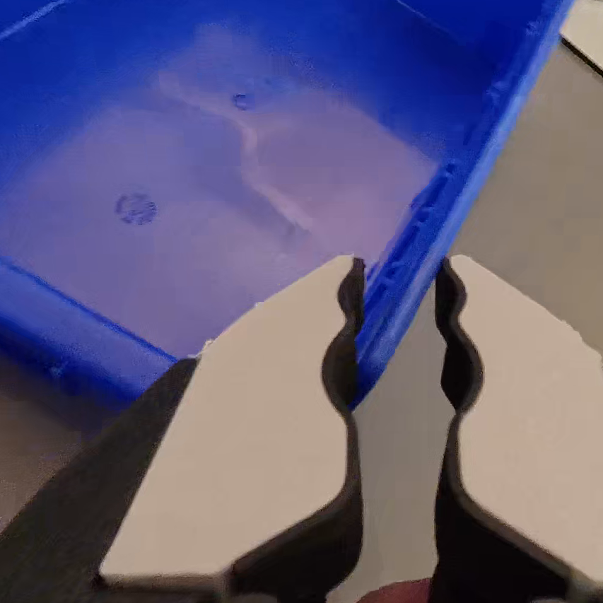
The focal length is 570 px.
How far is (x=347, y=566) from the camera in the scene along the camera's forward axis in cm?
7.5

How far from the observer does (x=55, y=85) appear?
25.9 centimetres

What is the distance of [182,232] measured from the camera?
9.29 inches

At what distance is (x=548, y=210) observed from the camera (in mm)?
278

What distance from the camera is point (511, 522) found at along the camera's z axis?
2.53 inches

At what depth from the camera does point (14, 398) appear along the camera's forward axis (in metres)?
0.20

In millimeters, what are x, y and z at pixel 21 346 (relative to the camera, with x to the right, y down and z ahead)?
(-69, 12, 161)

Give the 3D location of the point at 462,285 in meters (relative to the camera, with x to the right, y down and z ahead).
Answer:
(0.033, -0.003, 0.109)

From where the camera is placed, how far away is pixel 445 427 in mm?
215

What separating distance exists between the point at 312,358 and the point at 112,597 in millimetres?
43

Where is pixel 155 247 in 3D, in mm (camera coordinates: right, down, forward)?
(-52, -21, 231)

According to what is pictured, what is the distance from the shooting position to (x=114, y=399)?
15.1 centimetres

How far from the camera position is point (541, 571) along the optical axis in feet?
0.20
